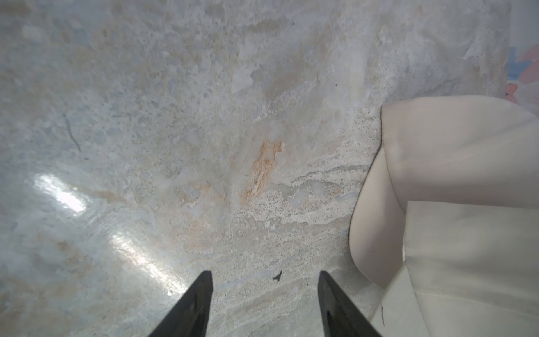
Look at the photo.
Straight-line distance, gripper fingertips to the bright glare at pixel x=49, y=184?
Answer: Around 13 centimetres, I'd say.
